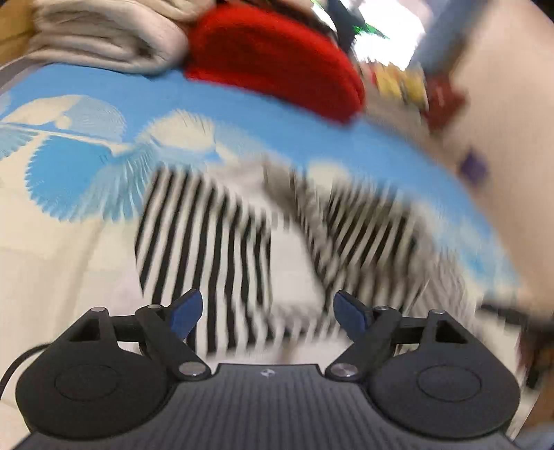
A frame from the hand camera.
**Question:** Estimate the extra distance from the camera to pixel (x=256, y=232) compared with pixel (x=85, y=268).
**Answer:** 10.7 cm

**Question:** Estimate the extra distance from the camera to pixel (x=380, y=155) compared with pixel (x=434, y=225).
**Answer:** 18.8 cm

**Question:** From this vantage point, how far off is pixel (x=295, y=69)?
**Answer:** 61.0 cm

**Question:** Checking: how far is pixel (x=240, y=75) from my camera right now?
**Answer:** 62.4 cm

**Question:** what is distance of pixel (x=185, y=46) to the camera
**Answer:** 54.6 cm

